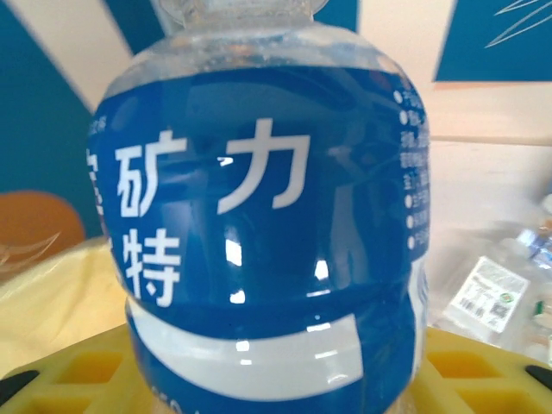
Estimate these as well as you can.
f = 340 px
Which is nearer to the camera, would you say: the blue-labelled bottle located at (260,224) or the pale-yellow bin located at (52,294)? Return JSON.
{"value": "blue-labelled bottle"}
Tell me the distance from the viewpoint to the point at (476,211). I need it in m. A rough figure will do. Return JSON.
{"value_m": 0.55}
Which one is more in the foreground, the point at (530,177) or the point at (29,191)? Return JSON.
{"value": "point at (29,191)"}
